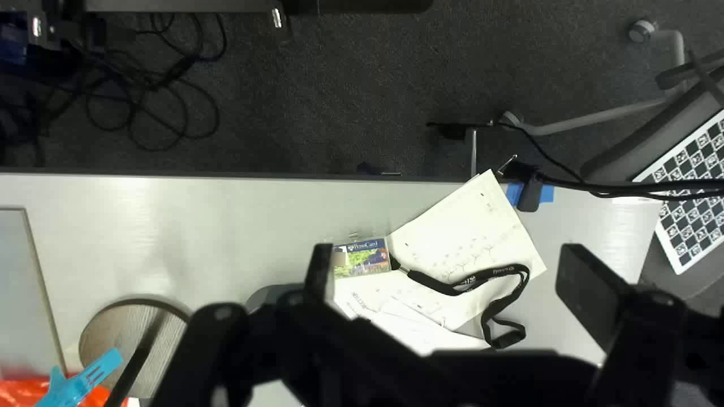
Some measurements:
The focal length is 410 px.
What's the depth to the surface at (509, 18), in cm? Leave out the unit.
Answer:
123
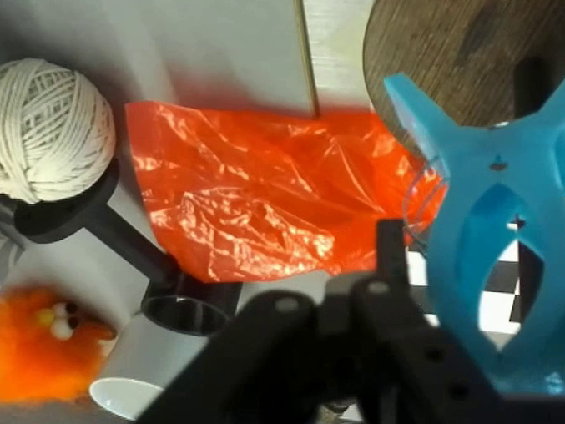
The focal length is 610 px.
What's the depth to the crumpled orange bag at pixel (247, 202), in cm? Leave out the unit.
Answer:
39
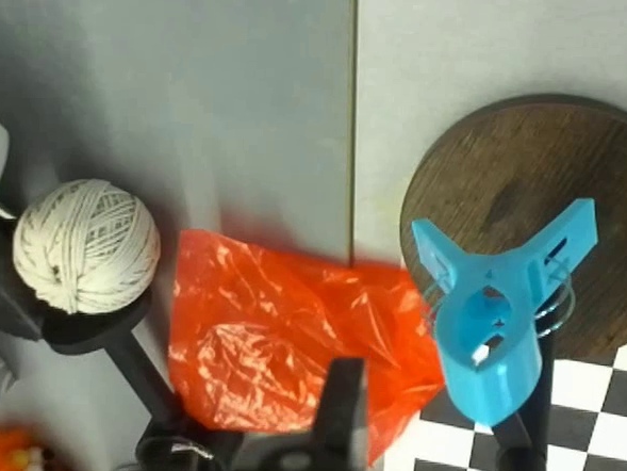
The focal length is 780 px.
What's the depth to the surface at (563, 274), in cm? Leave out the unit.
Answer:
29
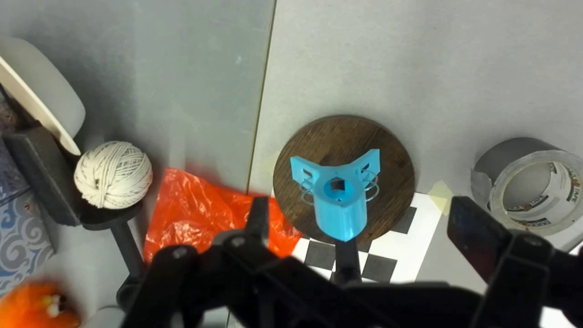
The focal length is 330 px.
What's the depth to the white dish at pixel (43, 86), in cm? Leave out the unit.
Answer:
31
